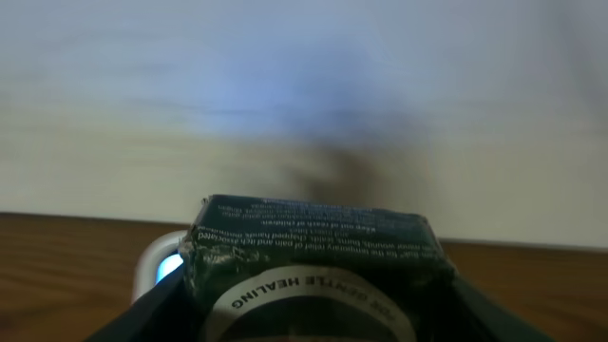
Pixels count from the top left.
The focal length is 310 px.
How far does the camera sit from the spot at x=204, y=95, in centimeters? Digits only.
15.5
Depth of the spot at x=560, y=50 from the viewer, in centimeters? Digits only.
12.7
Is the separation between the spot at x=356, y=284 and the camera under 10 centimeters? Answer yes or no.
Yes
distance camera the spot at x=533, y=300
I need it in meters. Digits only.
0.250
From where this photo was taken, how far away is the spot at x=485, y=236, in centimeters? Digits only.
25.8
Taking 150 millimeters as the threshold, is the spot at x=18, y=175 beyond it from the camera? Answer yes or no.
Yes
